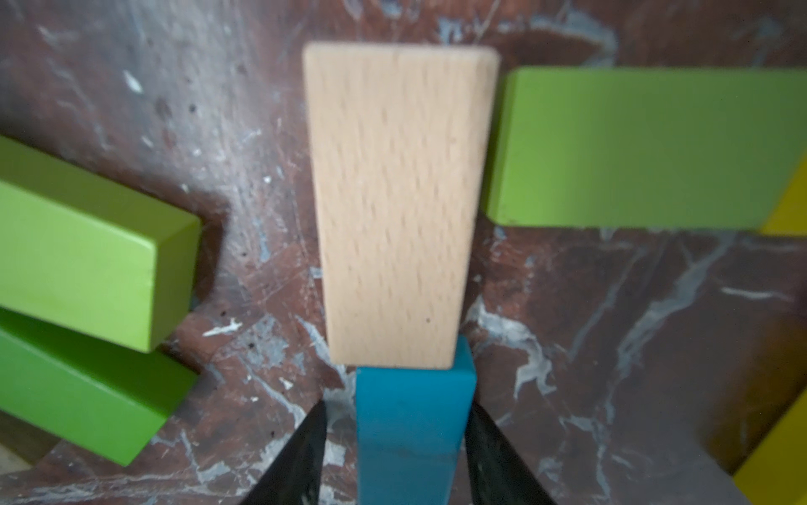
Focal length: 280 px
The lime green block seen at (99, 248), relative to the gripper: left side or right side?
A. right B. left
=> B. left
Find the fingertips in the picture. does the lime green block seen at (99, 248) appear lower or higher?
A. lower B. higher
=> B. higher
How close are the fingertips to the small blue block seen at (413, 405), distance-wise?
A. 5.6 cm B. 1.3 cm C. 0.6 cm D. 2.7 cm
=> D. 2.7 cm
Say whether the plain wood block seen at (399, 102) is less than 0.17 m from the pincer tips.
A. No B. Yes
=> B. Yes
